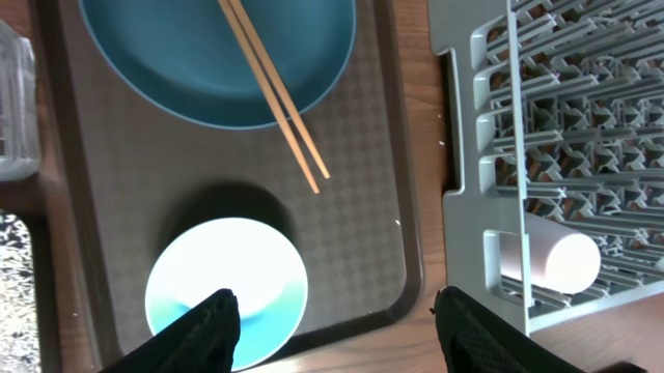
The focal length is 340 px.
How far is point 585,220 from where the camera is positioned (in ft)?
1.412

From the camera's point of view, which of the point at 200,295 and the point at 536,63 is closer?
the point at 200,295

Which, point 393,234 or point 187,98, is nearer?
point 187,98

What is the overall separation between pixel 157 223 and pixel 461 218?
0.290 m

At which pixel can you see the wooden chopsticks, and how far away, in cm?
[279, 115], 26.1 cm

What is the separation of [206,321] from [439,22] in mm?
374

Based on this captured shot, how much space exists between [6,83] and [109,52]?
63mm

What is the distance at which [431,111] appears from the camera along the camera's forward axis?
1.219 ft

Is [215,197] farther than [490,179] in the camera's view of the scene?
No

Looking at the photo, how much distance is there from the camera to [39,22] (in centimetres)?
25.3

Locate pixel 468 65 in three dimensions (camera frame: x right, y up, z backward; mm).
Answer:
(130, 117, -325)

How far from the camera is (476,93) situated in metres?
0.321

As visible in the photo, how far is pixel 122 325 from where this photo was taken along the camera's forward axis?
277mm

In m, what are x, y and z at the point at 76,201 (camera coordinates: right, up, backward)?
(-0.205, -0.012, -0.265)

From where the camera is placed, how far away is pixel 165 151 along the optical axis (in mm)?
285

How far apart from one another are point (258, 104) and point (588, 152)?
15.98 inches

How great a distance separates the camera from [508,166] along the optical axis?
349 millimetres

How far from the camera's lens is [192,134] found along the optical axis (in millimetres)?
292
